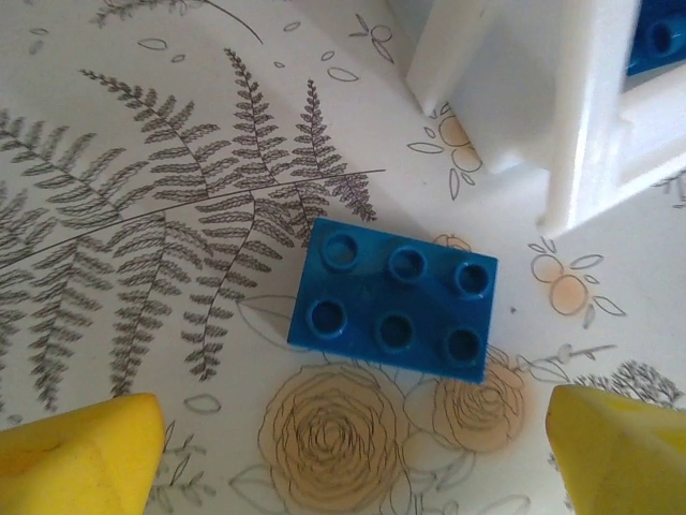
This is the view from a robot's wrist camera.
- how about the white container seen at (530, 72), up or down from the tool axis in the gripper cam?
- up
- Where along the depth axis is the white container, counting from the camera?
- around 92 millimetres
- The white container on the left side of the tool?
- no
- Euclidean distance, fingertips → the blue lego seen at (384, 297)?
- around 27 millimetres
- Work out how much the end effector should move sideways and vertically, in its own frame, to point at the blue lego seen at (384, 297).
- right: 7 millimetres, up: 20 millimetres
